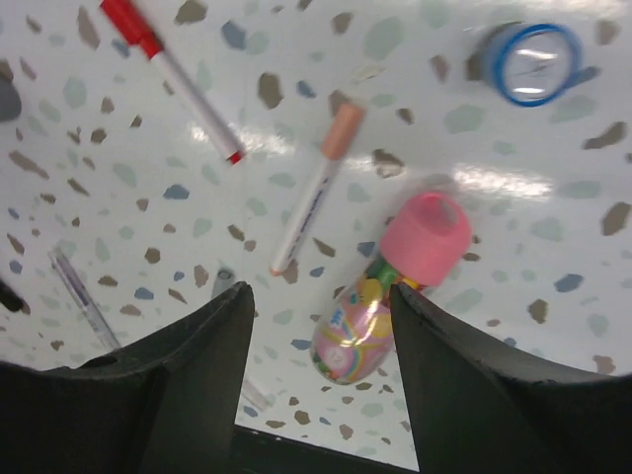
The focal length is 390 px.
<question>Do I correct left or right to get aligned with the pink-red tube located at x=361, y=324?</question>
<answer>right</answer>
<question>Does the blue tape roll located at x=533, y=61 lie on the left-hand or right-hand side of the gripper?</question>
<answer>right</answer>
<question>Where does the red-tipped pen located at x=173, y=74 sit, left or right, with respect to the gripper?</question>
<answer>left</answer>
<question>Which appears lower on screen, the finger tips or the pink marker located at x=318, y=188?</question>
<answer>the finger tips</answer>
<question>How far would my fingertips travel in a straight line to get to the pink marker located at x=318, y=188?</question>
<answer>approximately 9.3 cm</answer>
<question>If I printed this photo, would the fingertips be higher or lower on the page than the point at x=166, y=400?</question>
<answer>higher</answer>
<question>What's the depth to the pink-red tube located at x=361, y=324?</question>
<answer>approximately 22.6 cm</answer>
